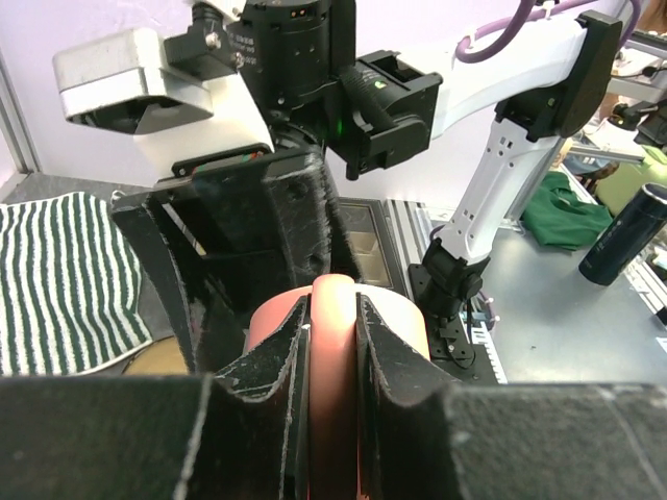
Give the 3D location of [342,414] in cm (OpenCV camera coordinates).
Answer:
(0.1, 4.2, 10.4)

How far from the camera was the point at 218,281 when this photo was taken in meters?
0.21

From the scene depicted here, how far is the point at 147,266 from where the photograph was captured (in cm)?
18.9

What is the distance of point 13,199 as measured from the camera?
2.337 ft

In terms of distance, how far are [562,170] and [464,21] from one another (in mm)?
656

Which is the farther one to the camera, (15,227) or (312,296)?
(15,227)

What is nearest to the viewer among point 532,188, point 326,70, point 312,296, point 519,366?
point 312,296

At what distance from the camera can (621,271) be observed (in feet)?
2.66

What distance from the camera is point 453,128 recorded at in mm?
810

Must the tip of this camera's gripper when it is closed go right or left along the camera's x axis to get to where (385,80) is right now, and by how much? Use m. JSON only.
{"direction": "right", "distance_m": 0.033}

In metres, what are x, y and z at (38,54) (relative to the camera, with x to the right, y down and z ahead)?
(-0.500, -0.327, 0.670)

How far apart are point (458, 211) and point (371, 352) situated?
0.50 metres

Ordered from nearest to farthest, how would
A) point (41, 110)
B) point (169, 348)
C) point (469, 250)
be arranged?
point (169, 348) → point (469, 250) → point (41, 110)

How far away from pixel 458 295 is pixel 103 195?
25.92 inches

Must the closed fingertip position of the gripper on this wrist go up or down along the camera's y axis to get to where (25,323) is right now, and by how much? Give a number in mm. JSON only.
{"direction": "down", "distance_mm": 75}

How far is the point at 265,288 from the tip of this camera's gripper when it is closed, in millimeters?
80

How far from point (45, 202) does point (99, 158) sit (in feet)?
0.55

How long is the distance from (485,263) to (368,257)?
175 mm

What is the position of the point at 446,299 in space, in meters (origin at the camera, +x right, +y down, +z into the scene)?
(0.165, 0.074, 0.628)

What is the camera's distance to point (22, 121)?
737 millimetres

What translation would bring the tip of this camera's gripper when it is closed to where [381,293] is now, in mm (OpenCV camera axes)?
(19, -2, 16)

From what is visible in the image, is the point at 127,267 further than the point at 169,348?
Yes

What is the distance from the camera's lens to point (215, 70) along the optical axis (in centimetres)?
15.1

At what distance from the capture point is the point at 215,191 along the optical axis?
0.18 m

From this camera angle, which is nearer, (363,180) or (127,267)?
(127,267)

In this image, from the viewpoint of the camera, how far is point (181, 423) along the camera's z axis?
3.2 cm

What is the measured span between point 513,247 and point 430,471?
2.980ft
